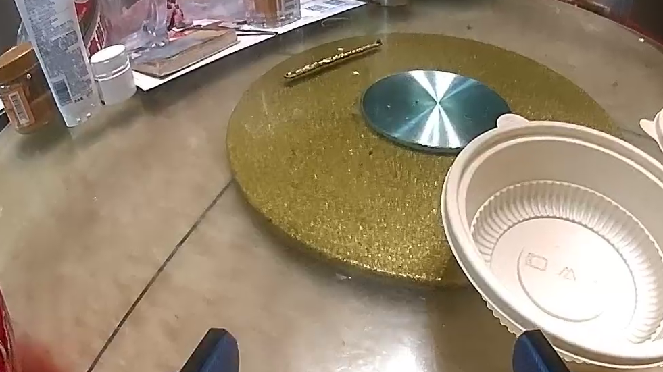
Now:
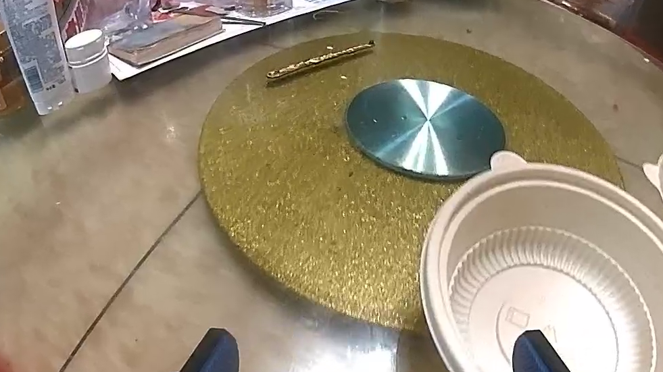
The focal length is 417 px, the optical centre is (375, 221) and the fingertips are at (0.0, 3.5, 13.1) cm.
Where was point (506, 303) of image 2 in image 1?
[524, 250]
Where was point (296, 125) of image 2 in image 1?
[316, 117]
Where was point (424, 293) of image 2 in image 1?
[449, 236]
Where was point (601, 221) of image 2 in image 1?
[606, 170]
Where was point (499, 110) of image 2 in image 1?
[504, 91]
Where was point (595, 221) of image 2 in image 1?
[600, 172]
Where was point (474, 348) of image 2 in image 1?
[502, 285]
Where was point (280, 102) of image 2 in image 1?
[299, 98]
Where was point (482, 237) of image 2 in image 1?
[496, 190]
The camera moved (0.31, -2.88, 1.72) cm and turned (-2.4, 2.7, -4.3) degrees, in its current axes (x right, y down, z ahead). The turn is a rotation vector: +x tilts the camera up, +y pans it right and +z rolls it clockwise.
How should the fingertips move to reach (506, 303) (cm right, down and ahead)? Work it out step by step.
Same point in image 1: (524, 250)
Lens distortion: small
With the camera's turn undone = (524, 250) rotated by (2.4, -2.7, 4.3) degrees = (500, 242)
Parallax in y = 242 − 303 = -61 px
Pixels from centre = 242 − 221 = 21 px
Depth = (focal length × move down − pixels from centre × move ahead) / parallax = (417 × (-2.88) − 21 × 1.72) / (-61) = (-1200.96 − 36.12) / (-61) = -1237.08 / (-61) = 20.3 cm
Right of the camera ≈ 6.7 cm
Down from the camera ≈ 4.2 cm
Offset = (right, down, depth) − fingertips = (6.7, 4.2, 20.3) − (0.0, 3.5, 13.1) = (6.7, 0.7, 7.2) cm
Between the fingers? no
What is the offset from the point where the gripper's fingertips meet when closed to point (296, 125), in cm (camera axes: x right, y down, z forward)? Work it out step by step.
Same point in image 1: (316, 117)
Lens distortion: small
With the camera's turn undone = (316, 117) rotated by (2.4, -2.7, 4.3) degrees = (304, 92)
Parallax in y = 92 − 125 = -33 px
Pixels from centre = 92 − 221 = -129 px
Depth = (focal length × move down − pixels from centre × move ahead) / parallax = (417 × (-2.88) − (-129) × 1.72) / (-33) = (-1200.96 − (-221.88)) / (-33) = -979.08 / (-33) = 29.7 cm
Right of the camera ≈ -5.8 cm
Down from the camera ≈ -7.0 cm
Offset = (right, down, depth) − fingertips = (-5.8, -7.0, 29.7) − (0.0, 3.5, 13.1) = (-5.8, -10.5, 16.6) cm
Between the fingers? no
